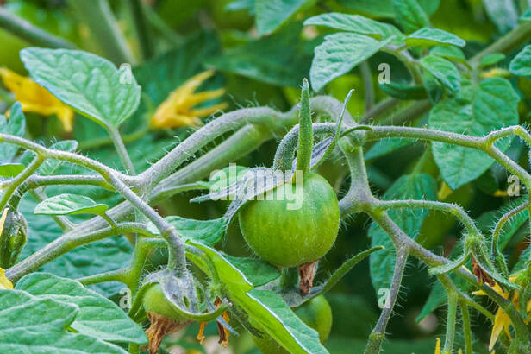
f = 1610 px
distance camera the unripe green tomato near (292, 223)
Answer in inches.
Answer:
~16.7 inches
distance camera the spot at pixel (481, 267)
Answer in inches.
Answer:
~17.0 inches
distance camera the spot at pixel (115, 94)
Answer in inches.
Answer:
~18.8 inches
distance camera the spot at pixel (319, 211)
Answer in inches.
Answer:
~16.7 inches
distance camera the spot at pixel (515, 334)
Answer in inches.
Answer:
~17.2 inches
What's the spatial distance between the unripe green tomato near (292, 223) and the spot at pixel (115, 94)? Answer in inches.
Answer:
~3.3 inches
